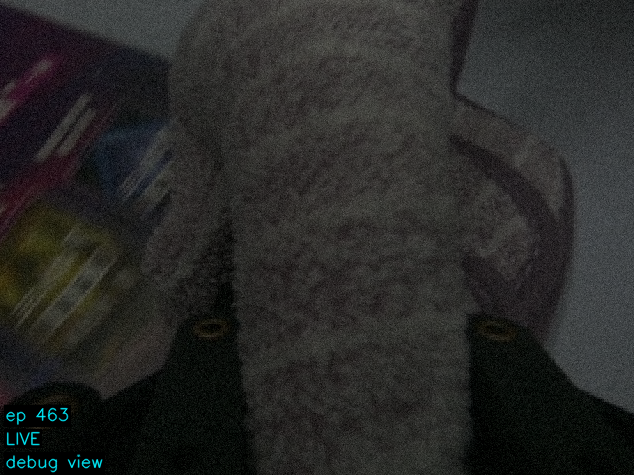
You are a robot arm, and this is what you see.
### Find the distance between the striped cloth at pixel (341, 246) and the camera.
0.059 m.

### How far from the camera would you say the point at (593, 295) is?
0.125 m.

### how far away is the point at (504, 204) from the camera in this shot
0.127 m.

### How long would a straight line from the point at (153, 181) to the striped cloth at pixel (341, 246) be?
0.098 m.

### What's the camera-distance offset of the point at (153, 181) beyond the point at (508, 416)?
0.079 m.

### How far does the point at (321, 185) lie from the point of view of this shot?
0.062 m.

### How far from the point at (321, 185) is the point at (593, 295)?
0.101 m.

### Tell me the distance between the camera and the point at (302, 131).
0.066 m.

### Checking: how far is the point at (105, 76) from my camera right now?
0.163 m.

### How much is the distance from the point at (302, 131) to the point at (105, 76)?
0.136 m.

